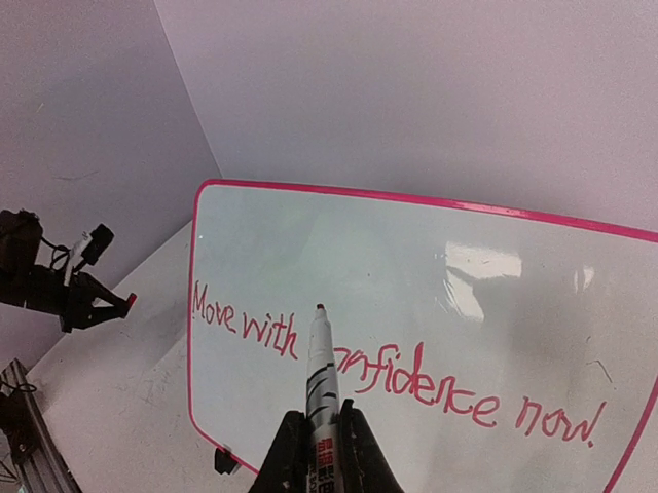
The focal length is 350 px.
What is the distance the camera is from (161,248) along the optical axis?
849 millimetres

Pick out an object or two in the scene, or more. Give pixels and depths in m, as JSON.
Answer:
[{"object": "marker", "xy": [320, 359], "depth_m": 0.113}]

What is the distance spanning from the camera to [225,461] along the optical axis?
339 mm

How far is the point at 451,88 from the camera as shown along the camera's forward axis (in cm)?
49.7

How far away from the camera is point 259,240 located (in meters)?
0.301

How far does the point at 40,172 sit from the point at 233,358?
2.122ft

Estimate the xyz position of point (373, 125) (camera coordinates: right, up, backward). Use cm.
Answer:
(9.7, 22.8, -62.7)

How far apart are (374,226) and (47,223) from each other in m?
0.751

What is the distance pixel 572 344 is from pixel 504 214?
9.1 centimetres

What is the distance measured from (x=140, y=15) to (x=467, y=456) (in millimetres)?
1047

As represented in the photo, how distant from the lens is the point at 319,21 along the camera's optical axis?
1.769ft

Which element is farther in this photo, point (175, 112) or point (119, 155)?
point (175, 112)

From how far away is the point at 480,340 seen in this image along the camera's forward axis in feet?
0.670

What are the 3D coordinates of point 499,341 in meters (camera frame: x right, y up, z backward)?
(0.111, -0.058, -0.198)

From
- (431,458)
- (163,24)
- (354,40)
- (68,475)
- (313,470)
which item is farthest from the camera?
(163,24)

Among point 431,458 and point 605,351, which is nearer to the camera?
point 605,351

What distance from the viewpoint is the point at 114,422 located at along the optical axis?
1.458 feet

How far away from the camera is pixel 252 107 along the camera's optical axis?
2.524 feet
